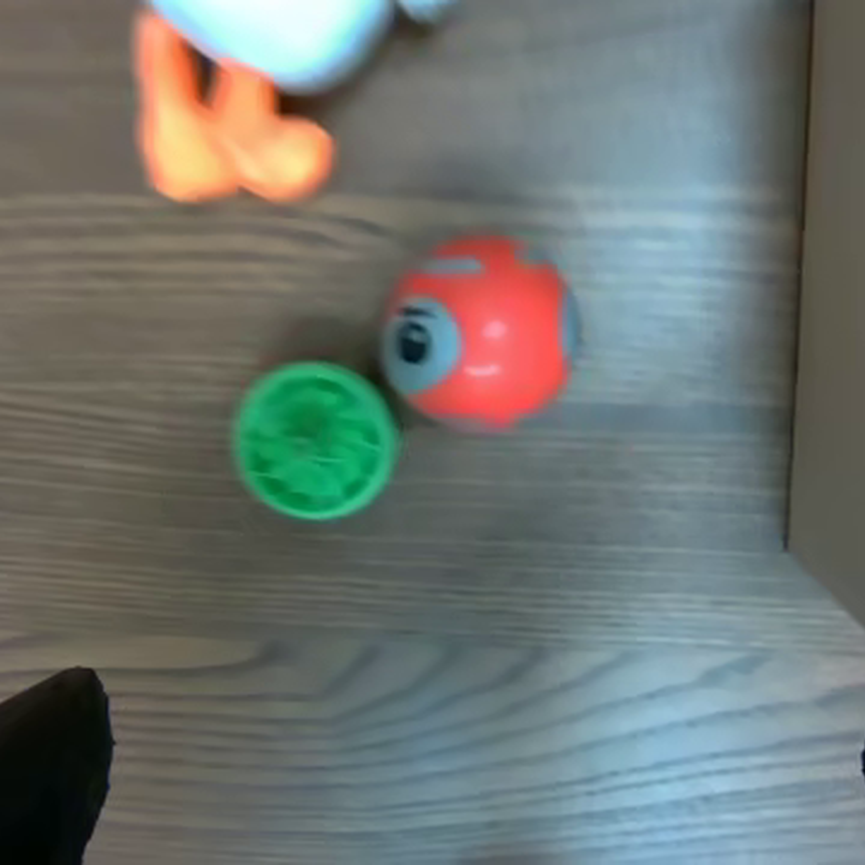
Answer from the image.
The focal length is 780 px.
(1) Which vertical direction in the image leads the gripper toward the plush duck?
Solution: up
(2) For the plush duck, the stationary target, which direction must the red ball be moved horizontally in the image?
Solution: left
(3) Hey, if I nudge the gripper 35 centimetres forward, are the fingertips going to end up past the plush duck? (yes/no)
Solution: yes
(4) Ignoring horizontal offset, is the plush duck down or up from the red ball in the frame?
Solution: up
